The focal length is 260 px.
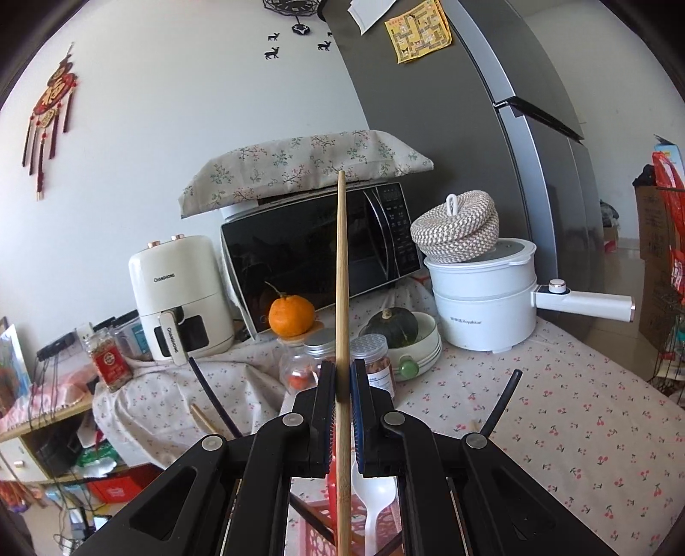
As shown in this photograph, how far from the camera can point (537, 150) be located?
0.393 meters

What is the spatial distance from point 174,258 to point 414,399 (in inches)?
21.76

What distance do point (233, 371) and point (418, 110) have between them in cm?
87.2

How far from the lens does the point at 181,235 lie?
54.2 cm

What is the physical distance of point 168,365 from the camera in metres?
0.496

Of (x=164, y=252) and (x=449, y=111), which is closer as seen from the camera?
(x=164, y=252)

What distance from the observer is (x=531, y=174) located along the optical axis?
43.3cm

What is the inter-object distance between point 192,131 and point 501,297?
101.9 cm

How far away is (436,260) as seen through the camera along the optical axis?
444mm

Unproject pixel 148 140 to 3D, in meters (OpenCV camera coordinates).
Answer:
(-0.686, -0.561, 0.601)

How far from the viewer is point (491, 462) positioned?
5.6 centimetres

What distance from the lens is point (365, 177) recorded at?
0.556 metres

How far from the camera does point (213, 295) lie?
0.565m

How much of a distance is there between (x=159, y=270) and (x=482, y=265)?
0.629m

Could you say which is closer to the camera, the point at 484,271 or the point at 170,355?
the point at 484,271

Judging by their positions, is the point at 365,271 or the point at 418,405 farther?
the point at 365,271

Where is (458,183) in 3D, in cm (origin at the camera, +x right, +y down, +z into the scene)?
(31.9, -32.9, 63.5)

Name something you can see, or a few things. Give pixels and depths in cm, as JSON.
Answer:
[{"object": "air fryer", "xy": [180, 294], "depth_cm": 49.9}, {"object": "white electric pot", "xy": [483, 294], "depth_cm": 39.6}, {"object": "squash", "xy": [407, 337], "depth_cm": 44.6}, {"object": "microwave", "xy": [317, 256], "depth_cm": 56.5}, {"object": "wooden chopstick", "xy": [341, 299], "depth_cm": 14.1}]
